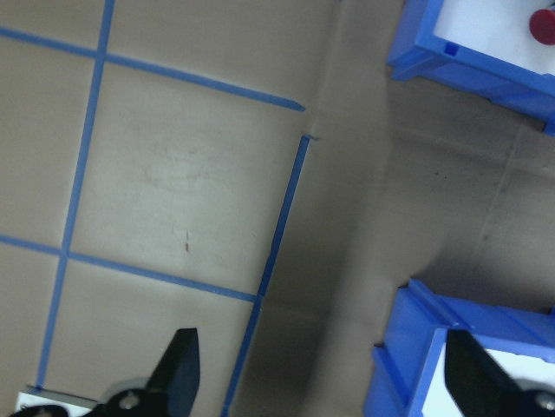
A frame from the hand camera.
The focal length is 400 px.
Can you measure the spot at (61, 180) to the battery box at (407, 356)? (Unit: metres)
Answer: 0.433 metres.
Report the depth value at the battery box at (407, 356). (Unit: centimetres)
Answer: 42.8 centimetres.
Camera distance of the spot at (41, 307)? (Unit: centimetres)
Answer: 48.7 centimetres.
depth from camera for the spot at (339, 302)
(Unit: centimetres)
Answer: 49.4 centimetres.
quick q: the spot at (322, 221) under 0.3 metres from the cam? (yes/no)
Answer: No.
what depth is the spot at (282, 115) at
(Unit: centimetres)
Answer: 45.3 centimetres.
